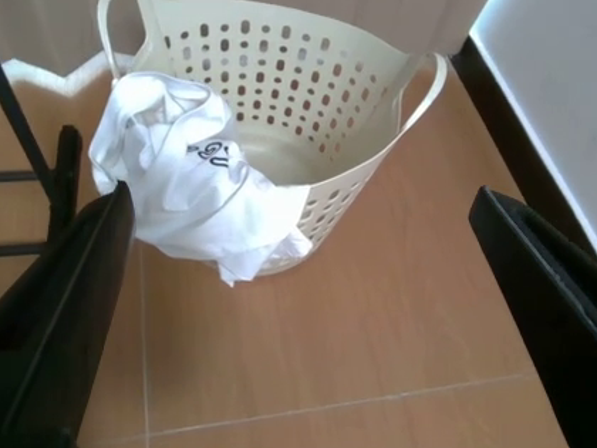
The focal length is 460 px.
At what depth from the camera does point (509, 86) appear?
1.093 meters

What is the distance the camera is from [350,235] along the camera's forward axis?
0.930 meters

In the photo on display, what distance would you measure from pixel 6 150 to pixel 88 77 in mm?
260

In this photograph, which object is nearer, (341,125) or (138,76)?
(138,76)

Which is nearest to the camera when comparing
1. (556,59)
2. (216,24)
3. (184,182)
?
(184,182)

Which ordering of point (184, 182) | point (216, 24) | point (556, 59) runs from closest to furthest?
point (184, 182)
point (216, 24)
point (556, 59)

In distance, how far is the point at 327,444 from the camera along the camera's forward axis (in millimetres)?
713

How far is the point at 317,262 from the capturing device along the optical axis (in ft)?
2.889

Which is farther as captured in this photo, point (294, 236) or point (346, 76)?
point (346, 76)

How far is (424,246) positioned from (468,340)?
19.7cm

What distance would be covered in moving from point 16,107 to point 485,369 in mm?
851

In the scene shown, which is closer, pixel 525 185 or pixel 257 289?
pixel 257 289

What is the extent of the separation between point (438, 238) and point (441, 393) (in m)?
0.313

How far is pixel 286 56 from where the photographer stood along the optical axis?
817mm

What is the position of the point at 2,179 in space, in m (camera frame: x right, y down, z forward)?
(-0.567, -0.085, 0.847)

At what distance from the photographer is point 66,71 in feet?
3.339

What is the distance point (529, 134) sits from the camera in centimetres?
104.6

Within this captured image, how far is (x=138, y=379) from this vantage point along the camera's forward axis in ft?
2.344

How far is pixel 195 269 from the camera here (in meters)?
0.830

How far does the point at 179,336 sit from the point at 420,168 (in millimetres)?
640

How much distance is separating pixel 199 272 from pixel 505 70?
0.838m

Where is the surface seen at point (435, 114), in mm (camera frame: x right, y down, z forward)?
(337, -270, 1162)

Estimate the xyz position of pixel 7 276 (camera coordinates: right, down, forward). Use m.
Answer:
(-0.501, 0.091, 0.763)
